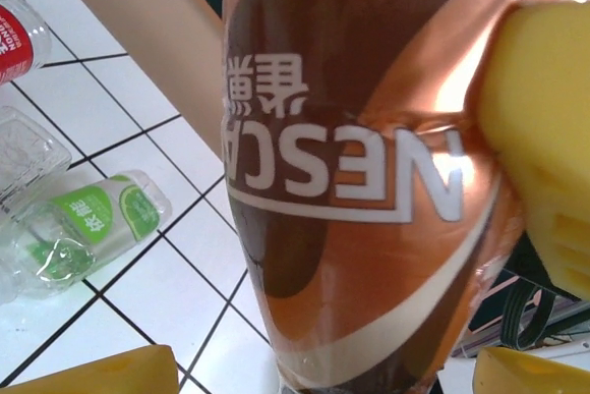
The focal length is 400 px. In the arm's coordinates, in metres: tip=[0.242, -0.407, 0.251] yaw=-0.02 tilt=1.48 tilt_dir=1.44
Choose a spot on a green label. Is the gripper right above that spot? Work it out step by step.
Green label: pixel (141, 216)
Going straight down, the gripper lands at: (325, 365)
Error right in the image ≈ -0.019 m
Error up in the image ≈ 0.209 m
Image right, in the arm's axes = (cos(yaw), sin(yaw)) = (cos(-0.02), sin(-0.02)) = (1.000, -0.020)
Image up, in the arm's axes = (-sin(yaw), cos(yaw)) = (0.020, 1.000)
Move = error right × image right + error up × image up = -0.019 × (1.000, -0.020) + 0.209 × (0.020, 1.000) = (-0.015, 0.209) m
Target = tip + move = (0.242, -0.407) + (-0.015, 0.209) = (0.227, -0.198) m
Length of the move = √((-0.015)² + 0.209²) = 0.210 m
Lined up (within 0.02 m)? 0.210 ≥ 0.02, so no
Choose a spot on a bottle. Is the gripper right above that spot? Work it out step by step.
Bottle: pixel (64, 236)
Going straight down, the gripper lands at: (325, 365)
Error right in the image ≈ -0.052 m
Error up in the image ≈ 0.153 m
Image right, in the arm's axes = (cos(yaw), sin(yaw)) = (cos(-0.02), sin(-0.02)) = (1.000, -0.020)
Image up, in the arm's axes = (-sin(yaw), cos(yaw)) = (0.020, 1.000)
Move = error right × image right + error up × image up = -0.052 × (1.000, -0.020) + 0.153 × (0.020, 1.000) = (-0.049, 0.154) m
Target = tip + move = (0.242, -0.407) + (-0.049, 0.154) = (0.193, -0.253) m
Length of the move = √((-0.049)² + 0.154²) = 0.162 m
Lined up (within 0.02 m)? 0.162 ≥ 0.02, so no
